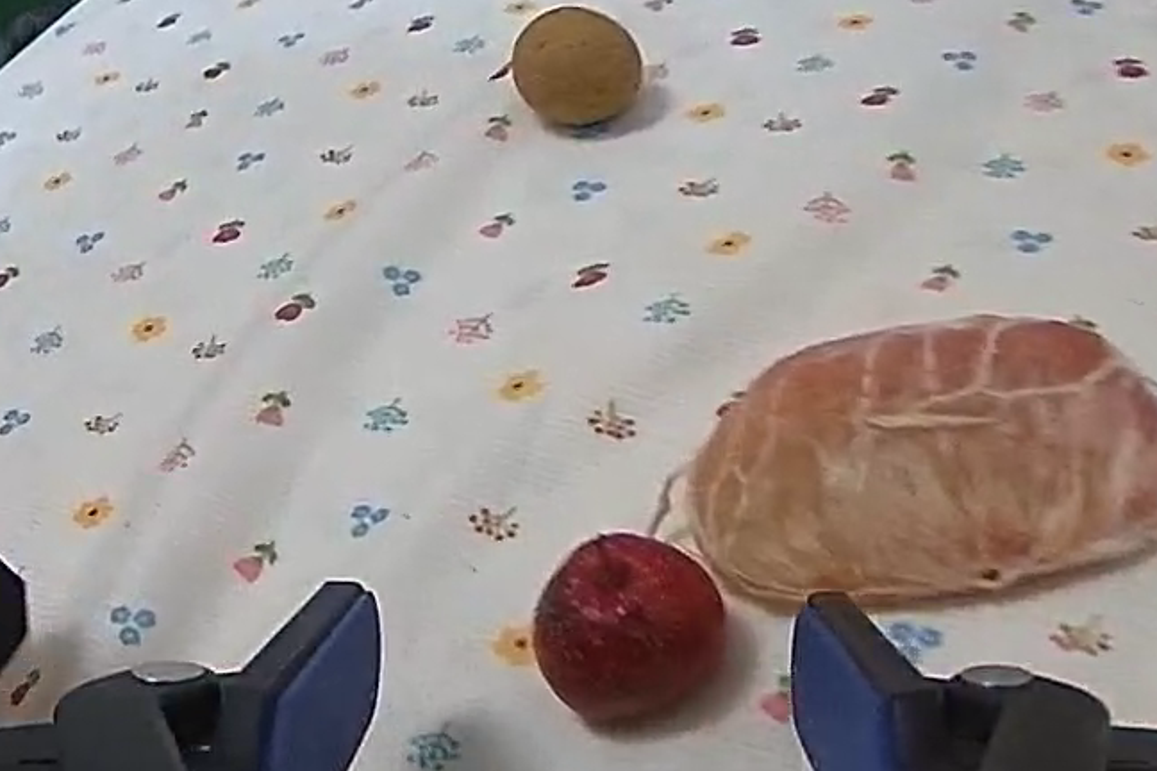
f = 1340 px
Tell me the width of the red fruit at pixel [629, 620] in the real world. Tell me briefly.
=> Around 2.5 centimeters across.
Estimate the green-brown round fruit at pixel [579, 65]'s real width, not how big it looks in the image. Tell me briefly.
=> Roughly 2.8 centimeters.
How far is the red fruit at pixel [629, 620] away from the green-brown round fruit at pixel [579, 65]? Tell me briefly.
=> That's roughly 14.2 centimeters.
